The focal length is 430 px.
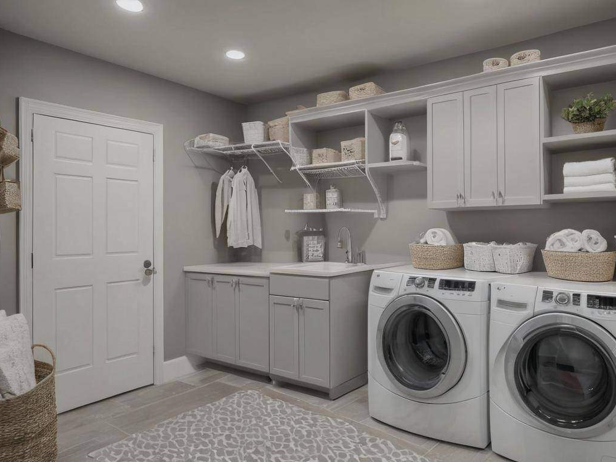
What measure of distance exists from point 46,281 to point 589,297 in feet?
10.6

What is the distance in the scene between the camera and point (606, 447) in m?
1.99

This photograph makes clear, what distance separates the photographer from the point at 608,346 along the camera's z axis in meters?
1.97

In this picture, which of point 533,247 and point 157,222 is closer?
point 533,247

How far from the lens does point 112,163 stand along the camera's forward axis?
3.25 meters

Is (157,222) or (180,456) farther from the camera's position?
(157,222)

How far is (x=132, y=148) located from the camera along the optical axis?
3.38 metres

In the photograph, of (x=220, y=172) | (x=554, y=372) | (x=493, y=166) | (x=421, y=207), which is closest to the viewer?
(x=554, y=372)

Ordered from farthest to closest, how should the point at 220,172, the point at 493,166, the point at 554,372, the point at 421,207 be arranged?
the point at 220,172, the point at 421,207, the point at 493,166, the point at 554,372

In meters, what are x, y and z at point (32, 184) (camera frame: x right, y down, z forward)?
(-1.84, -0.31, 2.82)

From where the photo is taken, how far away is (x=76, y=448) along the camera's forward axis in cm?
242

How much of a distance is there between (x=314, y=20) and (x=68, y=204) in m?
2.09

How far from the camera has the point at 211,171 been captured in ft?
13.4

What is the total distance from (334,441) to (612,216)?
7.15 ft

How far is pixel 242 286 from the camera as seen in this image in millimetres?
3474

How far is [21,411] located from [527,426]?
241cm

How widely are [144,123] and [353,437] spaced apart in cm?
280

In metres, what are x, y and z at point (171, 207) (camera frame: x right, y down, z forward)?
(-1.19, -0.20, 3.69)

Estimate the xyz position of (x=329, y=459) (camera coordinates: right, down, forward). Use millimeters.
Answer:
(116, 1230, 2311)

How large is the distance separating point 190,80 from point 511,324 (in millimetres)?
3119

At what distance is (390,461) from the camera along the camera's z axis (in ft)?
7.41

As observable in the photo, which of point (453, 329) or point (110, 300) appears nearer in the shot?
point (453, 329)

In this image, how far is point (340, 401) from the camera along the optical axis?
3.08 meters
